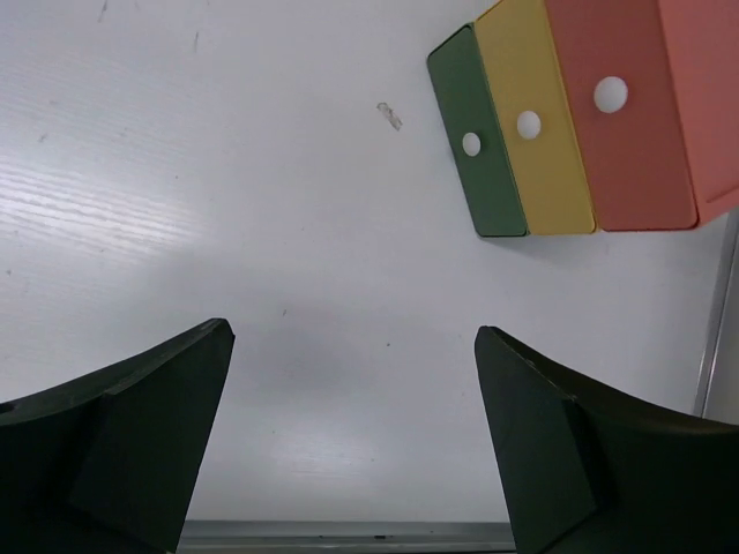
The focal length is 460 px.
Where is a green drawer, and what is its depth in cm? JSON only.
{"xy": [455, 64], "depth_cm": 39.3}
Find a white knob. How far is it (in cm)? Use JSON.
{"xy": [612, 91], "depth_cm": 27.7}
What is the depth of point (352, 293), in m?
0.42
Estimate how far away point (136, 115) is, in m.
0.34
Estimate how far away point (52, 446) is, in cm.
6.8
